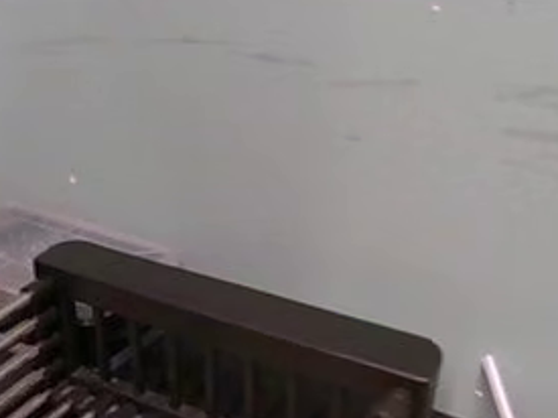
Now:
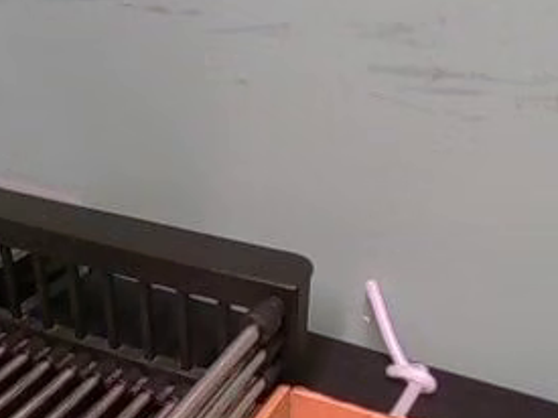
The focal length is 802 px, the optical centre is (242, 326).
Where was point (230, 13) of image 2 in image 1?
[350, 66]
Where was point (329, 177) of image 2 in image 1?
[450, 245]
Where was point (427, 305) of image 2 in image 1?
[551, 386]
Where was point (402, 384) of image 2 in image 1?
out of view
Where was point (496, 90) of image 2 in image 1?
out of view
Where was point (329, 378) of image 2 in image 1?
out of view
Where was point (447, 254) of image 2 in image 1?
out of view
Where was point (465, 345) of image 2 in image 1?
out of view
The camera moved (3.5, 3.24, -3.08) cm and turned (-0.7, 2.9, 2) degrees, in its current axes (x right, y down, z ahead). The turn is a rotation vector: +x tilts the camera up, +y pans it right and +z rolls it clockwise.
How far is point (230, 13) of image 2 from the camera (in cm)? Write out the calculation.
In image 1: (350, 66)
Lens distortion: small
Without the rotation = (350, 66) rotated by (0.7, -2.9, -2) degrees = (300, 54)
Parallax in x = 300 - 230 = 70 px
Pixels from centre = 300 - 242 = 58 px
Depth = (focal length · move right - pixels from centre · move ahead) / parallax = (802 · 3.5 - 58 · (-3.08)) / 70 = (2807 - (-178.64)) / 70 = 2985.64 / 70 = 42.7 cm
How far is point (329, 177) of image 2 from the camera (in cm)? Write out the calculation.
In image 1: (450, 245)
Lens distortion: small
Without the rotation = (450, 245) rotated by (0.7, -2.9, -2) degrees = (404, 230)
Parallax in x = 404 - 329 = 75 px
Pixels from centre = 404 - 242 = 162 px
Depth = (focal length · move right - pixels from centre · move ahead) / parallax = (802 · 3.5 - 162 · (-3.08)) / 75 = (2807 - (-498.96)) / 75 = 3305.96 / 75 = 44.1 cm
